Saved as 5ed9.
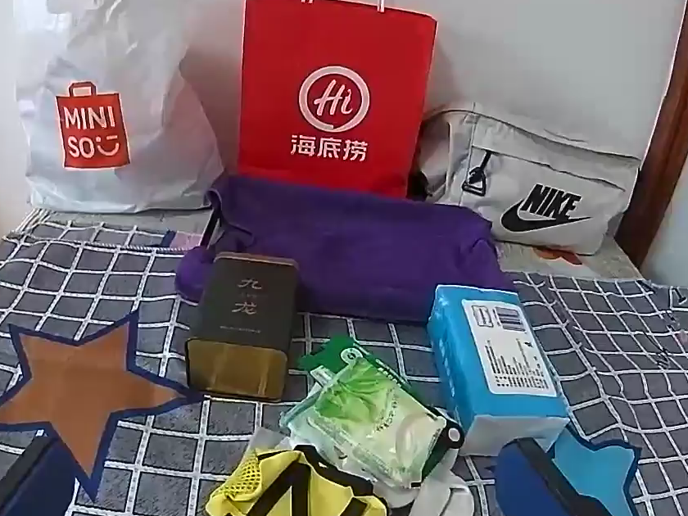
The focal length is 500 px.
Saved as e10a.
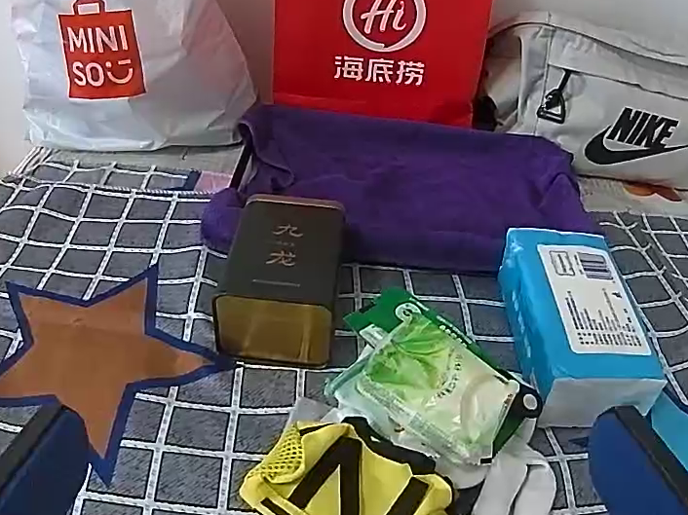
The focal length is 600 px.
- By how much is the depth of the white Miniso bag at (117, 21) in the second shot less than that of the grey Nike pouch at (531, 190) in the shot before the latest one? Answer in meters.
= 0.116
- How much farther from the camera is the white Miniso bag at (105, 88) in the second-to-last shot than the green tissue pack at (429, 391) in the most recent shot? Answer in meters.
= 0.175
